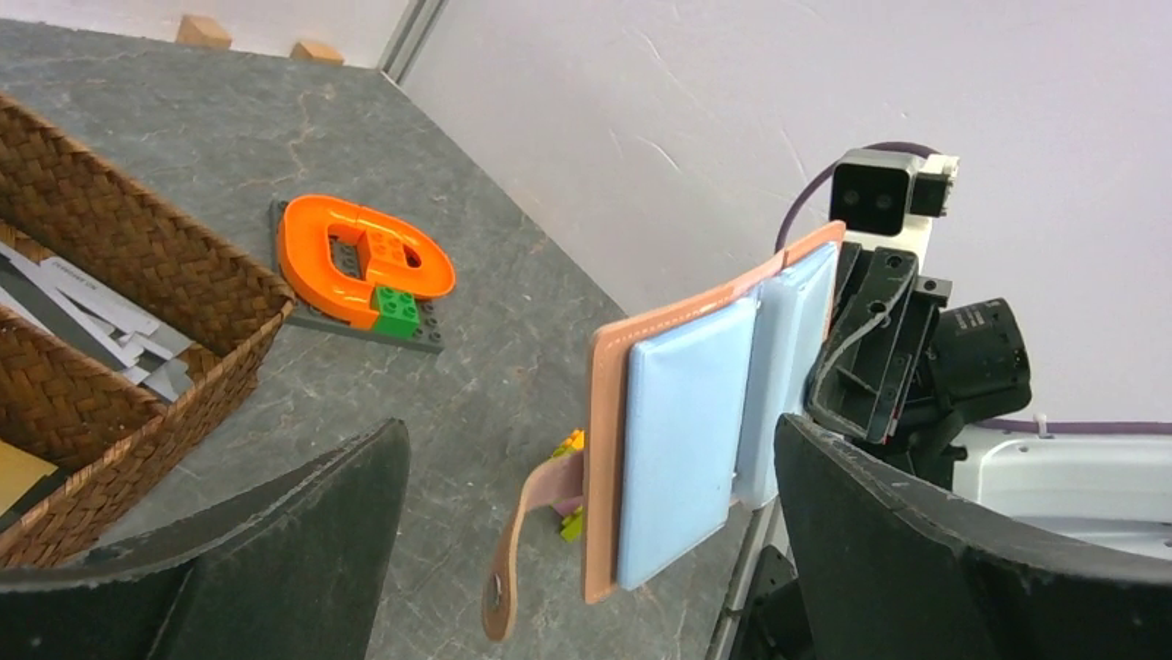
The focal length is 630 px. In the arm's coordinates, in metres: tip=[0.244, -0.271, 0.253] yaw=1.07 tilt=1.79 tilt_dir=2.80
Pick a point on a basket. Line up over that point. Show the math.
Basket: at (56, 201)
Spot straight below the gripper: below the picture
Offset right in the picture ≈ -0.224 m
Offset up in the picture ≈ 0.218 m
Picture right, in the arm's axes = (cos(yaw), sin(yaw)) = (cos(1.07), sin(1.07)) = (0.480, 0.877)
Picture up, in the arm's axes = (-sin(yaw), cos(yaw)) = (-0.877, 0.480)
Move = offset right × picture right + offset up × picture up = -0.224 × (0.480, 0.877) + 0.218 × (-0.877, 0.480) = (-0.299, -0.092) m
New position = tip + move = (0.244, -0.271) + (-0.299, -0.092) = (-0.055, -0.363) m
Distance to move = √((-0.299)² + (-0.092)²) = 0.313 m
Lined up before the move (within 0.02 m)? 0.313 ≥ 0.02, so no
